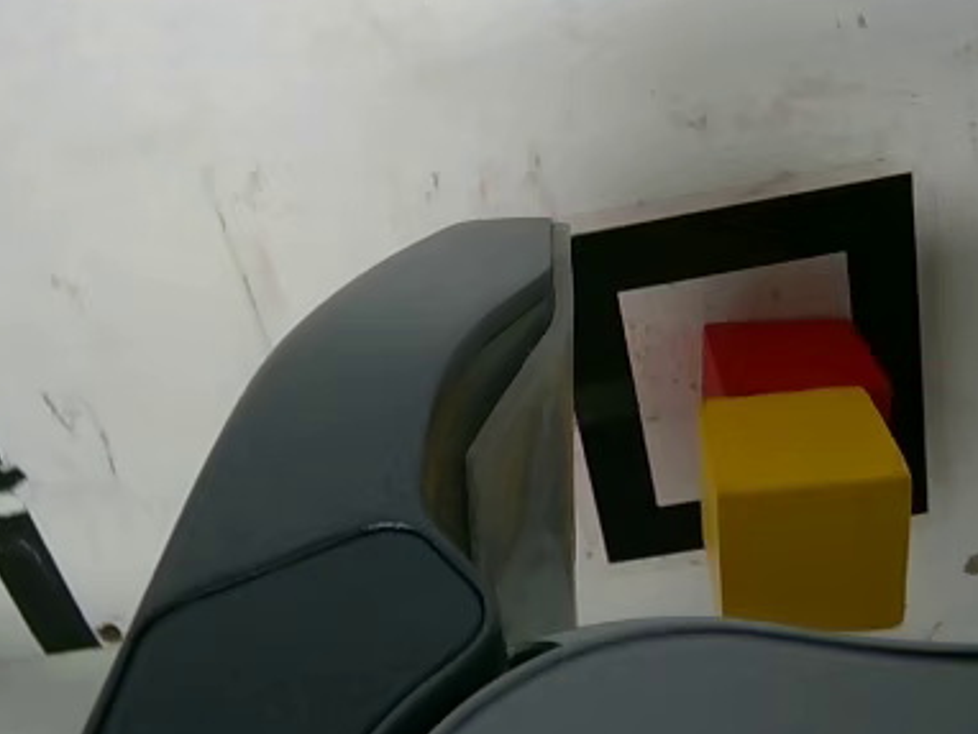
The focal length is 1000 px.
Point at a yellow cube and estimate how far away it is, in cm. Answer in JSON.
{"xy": [807, 484], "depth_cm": 20.4}
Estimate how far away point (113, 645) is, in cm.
33.1
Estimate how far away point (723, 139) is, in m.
0.254
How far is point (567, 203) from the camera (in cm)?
26.2
